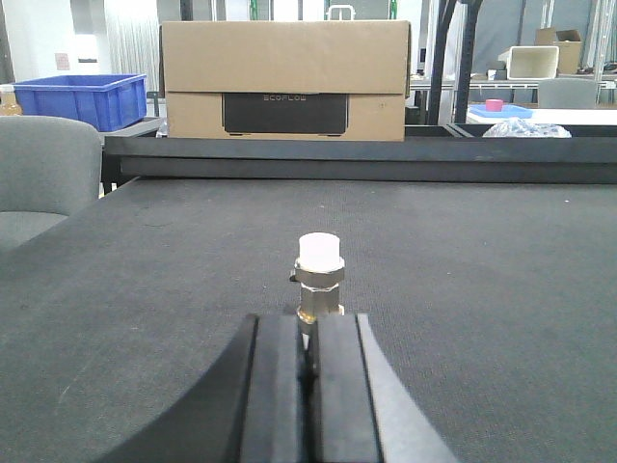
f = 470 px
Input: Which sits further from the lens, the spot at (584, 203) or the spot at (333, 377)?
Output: the spot at (584, 203)
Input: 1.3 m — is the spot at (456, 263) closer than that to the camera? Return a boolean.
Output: true
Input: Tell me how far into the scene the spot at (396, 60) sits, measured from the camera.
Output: 0.859 m
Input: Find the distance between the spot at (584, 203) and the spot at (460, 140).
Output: 0.228 m
